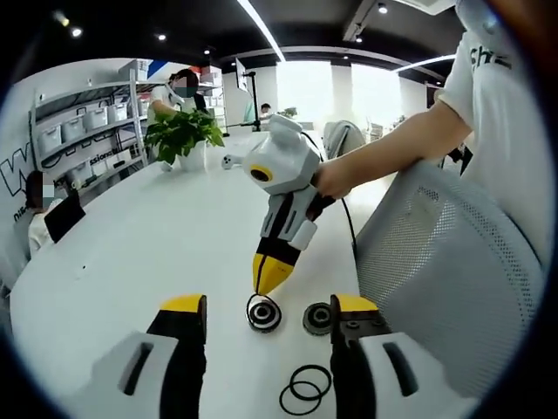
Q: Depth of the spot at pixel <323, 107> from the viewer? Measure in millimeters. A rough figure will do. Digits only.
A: 4712
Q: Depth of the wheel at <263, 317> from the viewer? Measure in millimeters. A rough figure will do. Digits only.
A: 192
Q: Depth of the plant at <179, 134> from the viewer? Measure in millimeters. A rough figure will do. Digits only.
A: 654
